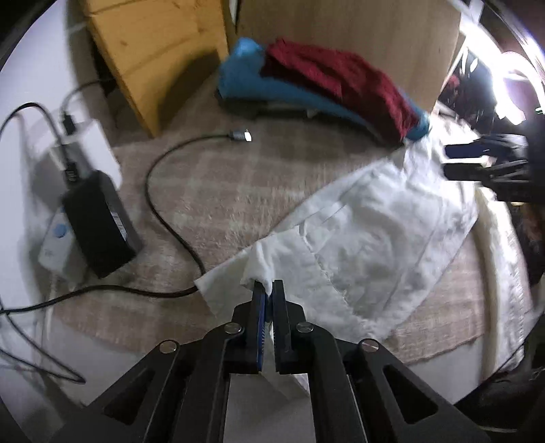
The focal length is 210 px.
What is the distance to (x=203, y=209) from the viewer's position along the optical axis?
0.507ft

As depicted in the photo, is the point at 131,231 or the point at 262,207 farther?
the point at 262,207

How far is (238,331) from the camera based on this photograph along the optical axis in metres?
0.07

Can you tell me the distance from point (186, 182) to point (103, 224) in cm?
8.4

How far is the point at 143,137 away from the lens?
18.3cm

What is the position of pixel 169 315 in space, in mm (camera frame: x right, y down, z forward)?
(-65, 55, 117)

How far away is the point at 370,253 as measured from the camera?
0.495ft

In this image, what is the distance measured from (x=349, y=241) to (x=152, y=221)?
0.15 m

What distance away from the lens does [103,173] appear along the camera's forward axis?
0.322 ft

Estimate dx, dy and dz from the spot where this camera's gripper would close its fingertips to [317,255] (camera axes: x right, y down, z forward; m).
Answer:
(0.035, -0.017, 0.015)

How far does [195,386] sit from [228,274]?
8.8 centimetres

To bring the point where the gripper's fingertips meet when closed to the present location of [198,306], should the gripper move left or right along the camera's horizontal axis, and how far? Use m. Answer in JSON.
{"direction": "left", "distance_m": 0.045}

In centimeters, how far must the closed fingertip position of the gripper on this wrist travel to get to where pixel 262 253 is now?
2.2

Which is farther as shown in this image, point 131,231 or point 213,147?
point 213,147

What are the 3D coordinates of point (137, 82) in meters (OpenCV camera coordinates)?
(-0.127, -0.144, 0.134)

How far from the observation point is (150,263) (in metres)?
0.13

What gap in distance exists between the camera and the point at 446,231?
178 mm

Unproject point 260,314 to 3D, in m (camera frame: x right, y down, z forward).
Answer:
(-0.004, 0.037, 0.088)

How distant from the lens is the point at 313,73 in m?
0.17

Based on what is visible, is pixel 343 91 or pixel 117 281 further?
pixel 343 91

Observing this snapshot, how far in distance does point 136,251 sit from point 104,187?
0.04 metres

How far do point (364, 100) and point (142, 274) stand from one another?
26.7 centimetres

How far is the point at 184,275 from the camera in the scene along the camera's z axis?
0.13m

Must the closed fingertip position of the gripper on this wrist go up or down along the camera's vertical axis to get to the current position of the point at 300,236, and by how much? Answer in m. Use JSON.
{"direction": "up", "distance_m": 0.030}
